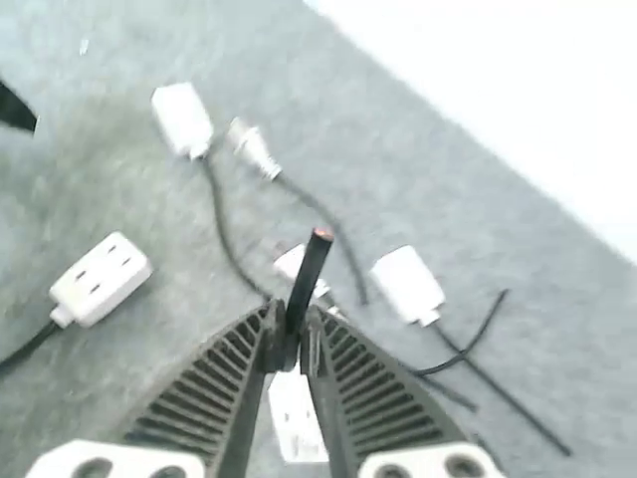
(1) If the image is revealed gradually from the bottom up, which of the white plug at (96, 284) or the white connector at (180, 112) appears first?
Solution: The white plug.
(2) Calling sorted(objects, key=lambda o: o.y) on pixel coordinates with y pointing down, which is first, the white plug or the white connector?
Solution: The white connector.
(3) With the camera held level facing south, which way from centre lies the white plug, east or west?
Solution: East.
(4) If something struck the white plug on its right as seen in the photo, would the white plug move toward the middle or the edge of the frame?
Solution: The edge.
